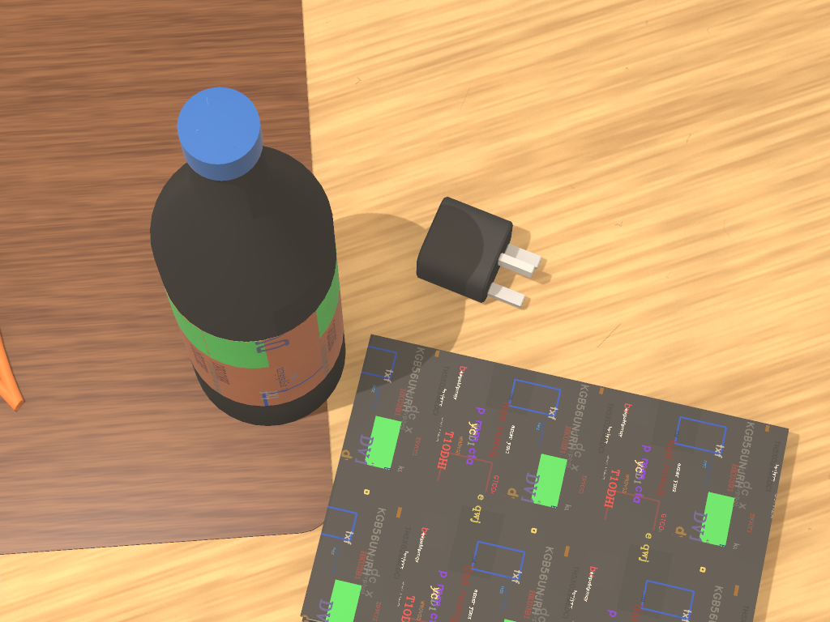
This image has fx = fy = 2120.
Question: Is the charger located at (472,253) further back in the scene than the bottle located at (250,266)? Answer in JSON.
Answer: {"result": true}

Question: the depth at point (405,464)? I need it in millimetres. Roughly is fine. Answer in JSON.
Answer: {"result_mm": 1024}

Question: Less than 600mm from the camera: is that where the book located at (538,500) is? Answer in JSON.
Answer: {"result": false}

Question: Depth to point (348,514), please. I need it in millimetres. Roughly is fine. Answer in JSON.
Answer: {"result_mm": 1016}

